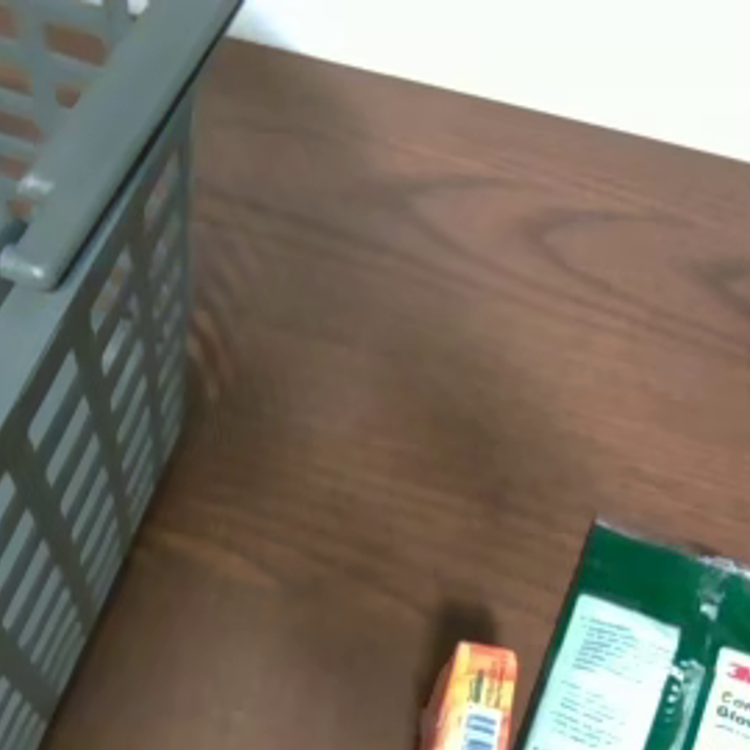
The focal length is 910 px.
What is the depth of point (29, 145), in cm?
36.3
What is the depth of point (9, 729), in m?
0.295
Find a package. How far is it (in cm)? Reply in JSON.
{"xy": [465, 726], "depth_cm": 36.3}
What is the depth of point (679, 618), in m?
0.433
